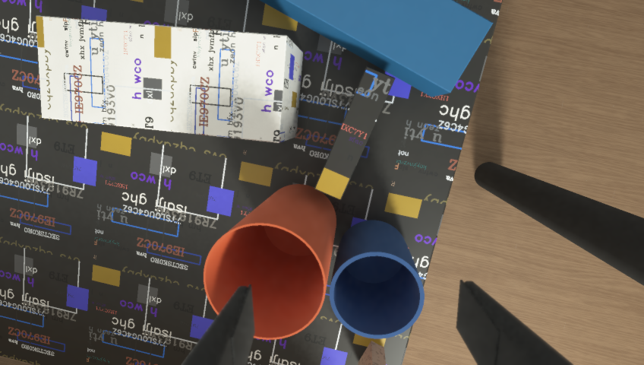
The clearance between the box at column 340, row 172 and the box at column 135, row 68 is 4.0 cm.
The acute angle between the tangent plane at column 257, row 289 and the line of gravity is 1 deg.
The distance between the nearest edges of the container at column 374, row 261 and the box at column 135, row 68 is 10.8 cm.
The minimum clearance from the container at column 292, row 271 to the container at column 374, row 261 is 0.6 cm.
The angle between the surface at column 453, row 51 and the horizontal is 0 deg.
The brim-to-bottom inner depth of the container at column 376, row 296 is 9.0 cm.
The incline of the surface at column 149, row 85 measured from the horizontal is 0 deg.
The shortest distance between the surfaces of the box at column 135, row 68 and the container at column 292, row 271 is 4.8 cm.
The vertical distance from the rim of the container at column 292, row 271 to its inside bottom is 14.1 cm.
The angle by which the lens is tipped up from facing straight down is 12 deg.
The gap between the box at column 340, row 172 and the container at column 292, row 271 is 1.4 cm.
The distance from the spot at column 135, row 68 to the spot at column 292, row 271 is 22.4 cm.
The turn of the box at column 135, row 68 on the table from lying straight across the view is 5 deg.
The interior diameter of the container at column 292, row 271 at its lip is 8.2 cm.
